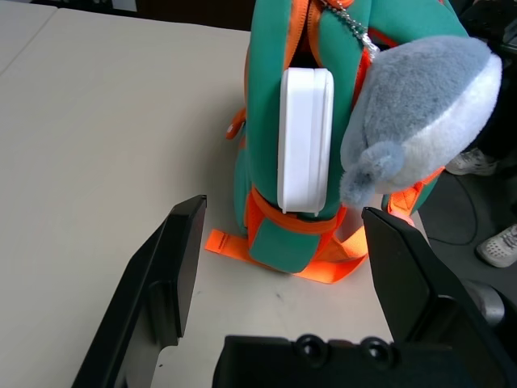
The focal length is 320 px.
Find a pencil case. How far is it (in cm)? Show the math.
Position in the image: (304, 139)
Opposite edges: (300, 212), (308, 68)
Apparent span = sqrt((308 - 300)**2 + (212 - 68)**2) = 144 px
True span ~ 8.5 cm
Distance from the camera = focal length * true span / apparent span = 320 * 8.5 / 144 = 18.9 cm
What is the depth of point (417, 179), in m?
0.151
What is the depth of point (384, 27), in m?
0.179
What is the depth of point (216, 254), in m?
0.342
